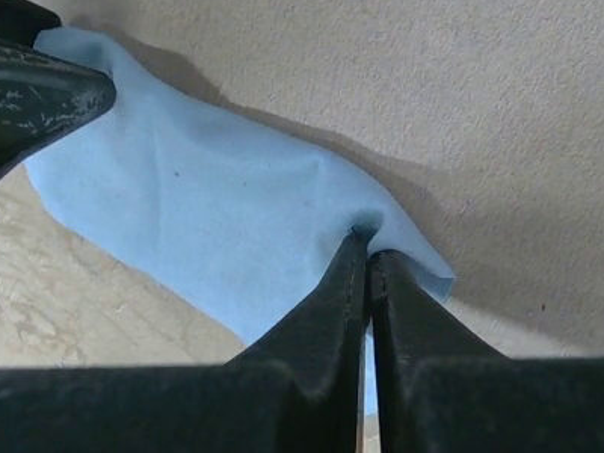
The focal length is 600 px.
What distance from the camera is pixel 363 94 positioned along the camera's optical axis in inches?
5.47

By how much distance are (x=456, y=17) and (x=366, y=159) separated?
4.0 cm

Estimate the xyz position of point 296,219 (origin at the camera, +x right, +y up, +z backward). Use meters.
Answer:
(-0.001, 0.002, -0.158)

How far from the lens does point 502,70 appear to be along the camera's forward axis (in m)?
0.12

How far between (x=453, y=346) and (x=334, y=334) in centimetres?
1.8

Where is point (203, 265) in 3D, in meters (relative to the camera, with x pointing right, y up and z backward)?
(-0.028, -0.011, -0.180)

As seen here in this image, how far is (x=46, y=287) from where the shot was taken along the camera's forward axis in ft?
0.74

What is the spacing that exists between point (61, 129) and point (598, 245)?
0.432ft

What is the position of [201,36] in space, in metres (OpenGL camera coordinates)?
(-0.026, 0.049, -0.154)

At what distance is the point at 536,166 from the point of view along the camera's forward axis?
0.12 m

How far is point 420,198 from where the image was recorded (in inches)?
5.58

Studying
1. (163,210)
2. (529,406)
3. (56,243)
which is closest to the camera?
(529,406)

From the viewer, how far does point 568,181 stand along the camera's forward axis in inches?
4.86

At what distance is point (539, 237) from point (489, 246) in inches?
0.47

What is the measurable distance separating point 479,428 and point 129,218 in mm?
166

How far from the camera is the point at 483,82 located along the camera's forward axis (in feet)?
0.41

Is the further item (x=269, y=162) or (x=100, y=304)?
(x=100, y=304)

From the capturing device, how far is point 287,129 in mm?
152

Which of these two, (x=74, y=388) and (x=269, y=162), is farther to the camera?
(x=269, y=162)

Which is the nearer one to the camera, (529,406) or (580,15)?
(529,406)

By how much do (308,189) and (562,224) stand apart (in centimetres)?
6.2

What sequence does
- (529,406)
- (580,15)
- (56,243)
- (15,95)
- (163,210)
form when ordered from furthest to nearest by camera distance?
1. (56,243)
2. (163,210)
3. (15,95)
4. (580,15)
5. (529,406)

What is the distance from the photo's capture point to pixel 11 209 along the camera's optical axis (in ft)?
0.71
